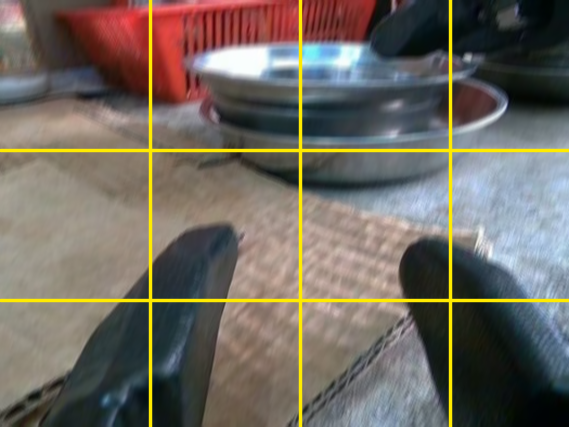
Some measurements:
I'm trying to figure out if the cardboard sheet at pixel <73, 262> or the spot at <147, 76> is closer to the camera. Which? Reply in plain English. The cardboard sheet at pixel <73, 262>, I think.
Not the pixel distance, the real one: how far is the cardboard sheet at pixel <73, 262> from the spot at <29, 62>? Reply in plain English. Roughly 14.0 inches.
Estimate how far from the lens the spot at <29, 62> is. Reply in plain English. Roughly 16.3 inches.
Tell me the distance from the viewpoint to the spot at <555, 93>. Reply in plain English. Somewhere near 11.7 inches.
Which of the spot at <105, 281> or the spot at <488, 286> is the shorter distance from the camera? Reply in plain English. I'd say the spot at <488, 286>.
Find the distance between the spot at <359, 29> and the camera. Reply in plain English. Somewhere near 19.7 inches.
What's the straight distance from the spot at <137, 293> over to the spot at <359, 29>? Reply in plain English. My estimate is 19.4 inches.
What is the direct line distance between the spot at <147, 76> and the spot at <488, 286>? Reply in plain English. My estimate is 15.0 inches.
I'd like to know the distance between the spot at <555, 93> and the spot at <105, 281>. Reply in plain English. About 12.2 inches apart.
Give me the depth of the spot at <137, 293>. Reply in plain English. Somewhere near 2.9 inches.
